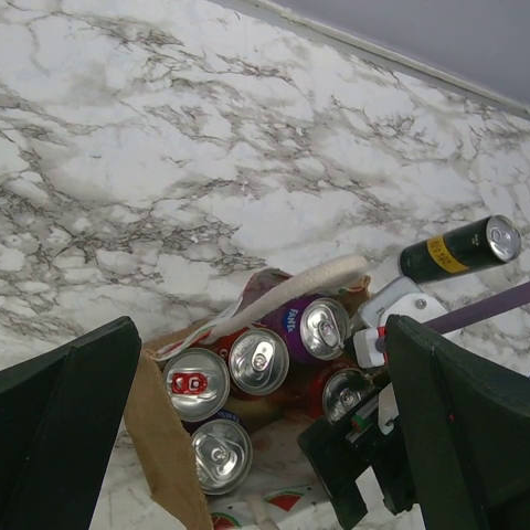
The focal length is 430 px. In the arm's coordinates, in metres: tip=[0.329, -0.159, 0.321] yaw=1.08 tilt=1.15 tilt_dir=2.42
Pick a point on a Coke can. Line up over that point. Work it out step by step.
Coke can: pixel (195, 374)
Spot straight below the gripper: (161, 347)
Error right in the image ≈ 0.028 m
Error up in the image ≈ -0.019 m
Image right, in the arm's axes = (cos(yaw), sin(yaw)) = (cos(1.08), sin(1.08)) = (0.471, 0.882)
Image up, in the arm's axes = (-sin(yaw), cos(yaw)) = (-0.882, 0.471)
Move = error right × image right + error up × image up = 0.028 × (0.471, 0.882) + (-0.019) × (-0.882, 0.471) = (0.030, 0.016) m
Goal = tip + move = (0.329, -0.159) + (0.030, 0.016) = (0.359, -0.143) m
Length of the move = √(0.030² + 0.016²) = 0.034 m
Lined up before the move (within 0.02 m)? 0.034 ≥ 0.02, so no
